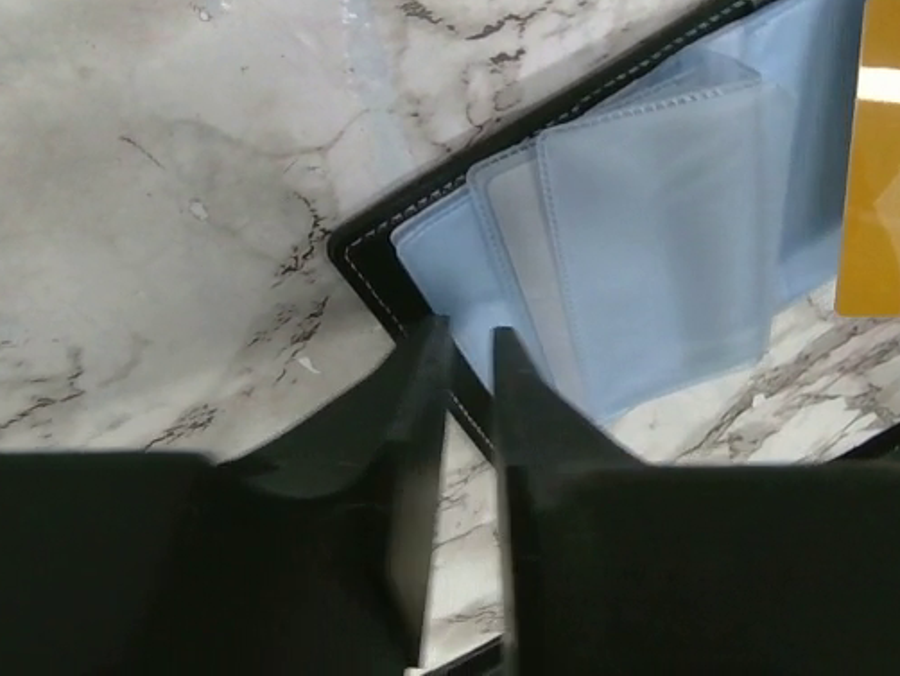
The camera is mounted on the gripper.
Camera view: the card holder located at (368, 253) left or right of the gripper? Use a full sentence.
Answer:
Relative to my fingers, the card holder located at (368, 253) is on my left.
How far forward of the tool tip is the card holder located at (368, 253), along the tool axis, in metres? Use a full sentence.
Answer:
The card holder located at (368, 253) lies ahead of the gripper tips, along the gripper axis, by 0.010 m.
